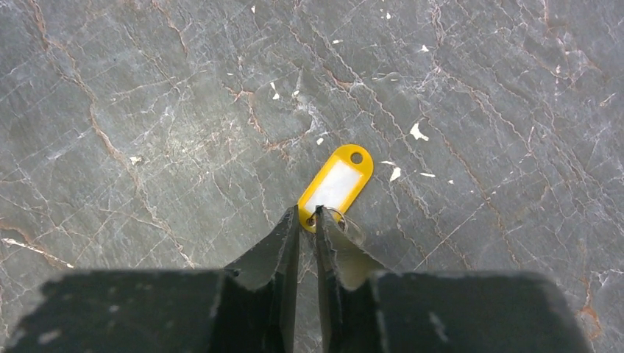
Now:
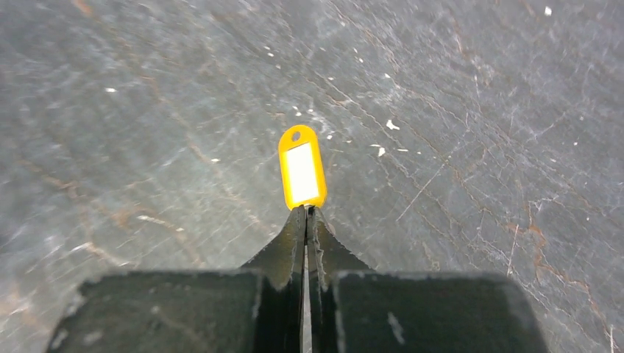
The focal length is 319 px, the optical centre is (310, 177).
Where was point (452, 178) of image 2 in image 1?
[491, 226]
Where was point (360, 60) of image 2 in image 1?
[387, 16]
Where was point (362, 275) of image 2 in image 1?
on the gripper
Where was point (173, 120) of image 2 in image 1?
[69, 83]
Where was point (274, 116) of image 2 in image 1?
[237, 95]
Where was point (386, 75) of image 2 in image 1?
[424, 47]
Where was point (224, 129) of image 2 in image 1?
[154, 109]
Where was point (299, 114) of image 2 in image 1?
[276, 96]
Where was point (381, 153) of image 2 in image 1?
[395, 176]
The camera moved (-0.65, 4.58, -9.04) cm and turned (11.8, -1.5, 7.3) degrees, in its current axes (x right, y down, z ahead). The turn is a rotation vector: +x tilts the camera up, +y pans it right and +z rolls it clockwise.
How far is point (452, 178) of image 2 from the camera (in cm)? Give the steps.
Match in image 1: (491, 226)
Lens distortion: small
With the camera's turn undone = (491, 226) rotated by (-11.8, 1.5, -7.3) degrees = (521, 271)
Disparity in y = 271 - 178 = 93 px
Pixels from centre = 271 - 177 = 94 px
Depth = (focal length × move down - pixels from centre × move ahead) / disparity = (319 × 4.58 - 94 × (-9.04)) / 93 = (1461.02 - (-849.76)) / 93 = 2310.78 / 93 = 24.8 cm
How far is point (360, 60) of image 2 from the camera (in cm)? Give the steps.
Match in image 1: (387, 16)
Lens distortion: small
With the camera's turn undone = (387, 16) rotated by (-11.8, 1.5, -7.3) degrees = (374, 83)
Disparity in y = 83 - 60 = 23 px
Pixels from centre = 83 - 177 = -94 px
Depth = (focal length × move down - pixels from centre × move ahead) / disparity = (319 × 4.58 - (-94) × (-9.04)) / 23 = (1461.02 - 849.76) / 23 = 611.26 / 23 = 26.6 cm
